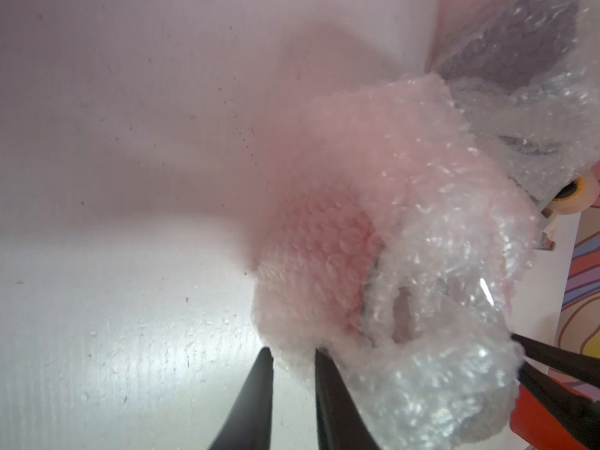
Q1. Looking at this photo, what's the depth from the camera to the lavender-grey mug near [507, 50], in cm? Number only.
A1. 15.8

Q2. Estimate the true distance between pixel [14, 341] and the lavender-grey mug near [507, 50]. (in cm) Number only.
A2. 29.7

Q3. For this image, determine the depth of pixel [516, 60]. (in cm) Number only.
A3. 15.5

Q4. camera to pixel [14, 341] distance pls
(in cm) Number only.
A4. 10.6

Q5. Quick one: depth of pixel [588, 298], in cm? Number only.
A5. 47.9

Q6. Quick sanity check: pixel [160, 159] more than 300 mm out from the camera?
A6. No.

